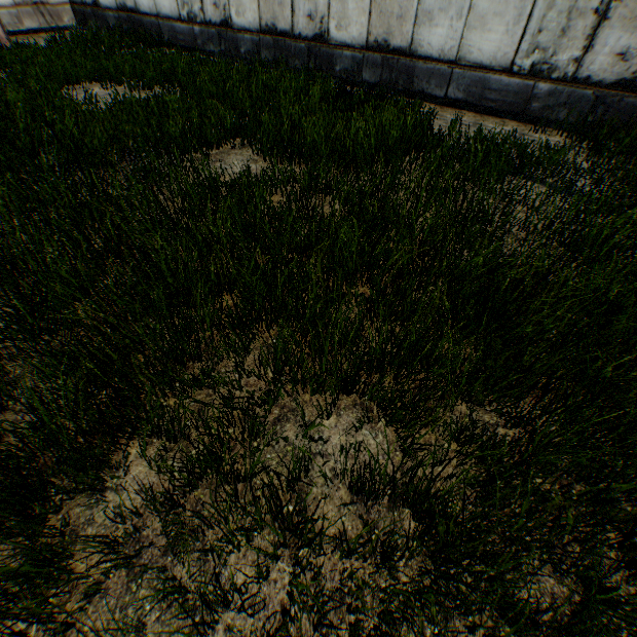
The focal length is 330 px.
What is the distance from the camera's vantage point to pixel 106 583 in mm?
1883

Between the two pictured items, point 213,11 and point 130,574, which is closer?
point 130,574

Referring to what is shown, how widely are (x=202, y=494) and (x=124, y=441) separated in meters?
0.75

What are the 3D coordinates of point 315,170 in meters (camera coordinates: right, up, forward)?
(-0.03, 2.09, 4.62)

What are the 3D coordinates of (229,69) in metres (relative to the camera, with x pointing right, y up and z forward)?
(-2.42, 6.78, 8.97)

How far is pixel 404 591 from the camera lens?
1652mm

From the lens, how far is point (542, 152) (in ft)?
19.7

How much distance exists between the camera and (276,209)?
4.73 m

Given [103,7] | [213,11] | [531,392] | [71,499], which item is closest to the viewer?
[71,499]

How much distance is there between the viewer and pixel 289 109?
20.8ft

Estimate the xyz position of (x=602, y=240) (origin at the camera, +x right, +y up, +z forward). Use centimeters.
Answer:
(326, 89, 375)

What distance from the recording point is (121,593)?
1.85 m

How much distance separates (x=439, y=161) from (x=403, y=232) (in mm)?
2204

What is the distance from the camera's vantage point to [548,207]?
196 inches

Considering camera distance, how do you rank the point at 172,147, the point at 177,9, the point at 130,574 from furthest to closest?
the point at 177,9, the point at 172,147, the point at 130,574

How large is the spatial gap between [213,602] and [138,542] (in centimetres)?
66

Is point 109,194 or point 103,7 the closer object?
point 109,194

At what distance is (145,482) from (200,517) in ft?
1.86

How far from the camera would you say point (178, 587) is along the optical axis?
5.85 feet

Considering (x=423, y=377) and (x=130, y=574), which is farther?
(x=423, y=377)

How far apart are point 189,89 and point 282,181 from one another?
5359mm

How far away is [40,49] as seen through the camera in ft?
35.6

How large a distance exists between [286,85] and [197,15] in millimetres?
6407
